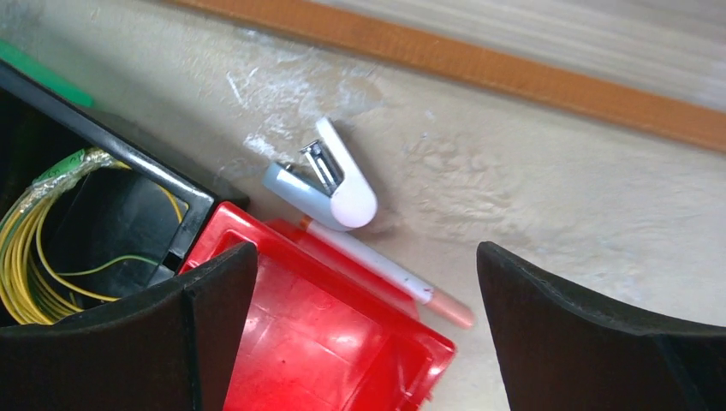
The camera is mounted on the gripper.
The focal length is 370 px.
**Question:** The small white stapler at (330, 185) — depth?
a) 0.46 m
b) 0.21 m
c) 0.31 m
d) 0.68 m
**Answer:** b

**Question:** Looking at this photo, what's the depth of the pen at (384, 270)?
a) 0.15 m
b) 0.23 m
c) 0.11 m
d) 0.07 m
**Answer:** b

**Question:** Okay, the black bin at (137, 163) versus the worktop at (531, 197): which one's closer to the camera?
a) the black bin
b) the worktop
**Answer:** a

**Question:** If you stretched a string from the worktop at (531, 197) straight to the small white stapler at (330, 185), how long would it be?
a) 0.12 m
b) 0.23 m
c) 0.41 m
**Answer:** a

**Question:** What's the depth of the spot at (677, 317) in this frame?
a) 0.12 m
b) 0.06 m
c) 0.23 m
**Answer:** c

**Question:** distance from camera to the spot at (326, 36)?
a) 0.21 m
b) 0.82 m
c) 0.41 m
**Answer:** a

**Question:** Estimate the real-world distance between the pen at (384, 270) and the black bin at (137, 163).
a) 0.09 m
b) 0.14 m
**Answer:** b

